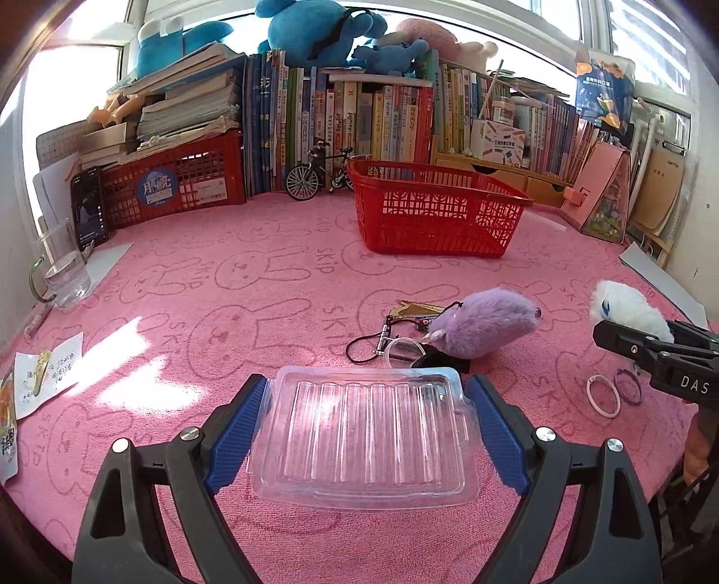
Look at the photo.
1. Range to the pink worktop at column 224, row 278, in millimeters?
The camera is 249 mm from the pink worktop at column 224, row 278.
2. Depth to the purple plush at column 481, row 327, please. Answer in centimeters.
Depth: 13.4 cm.
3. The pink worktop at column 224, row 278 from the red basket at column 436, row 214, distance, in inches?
Around 8.8 in.
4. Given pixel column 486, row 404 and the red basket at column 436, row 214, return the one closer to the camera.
Pixel column 486, row 404, I think.
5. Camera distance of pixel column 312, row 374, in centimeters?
Approximately 11.9 cm.
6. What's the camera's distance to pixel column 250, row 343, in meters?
I'd estimate 0.186 m.
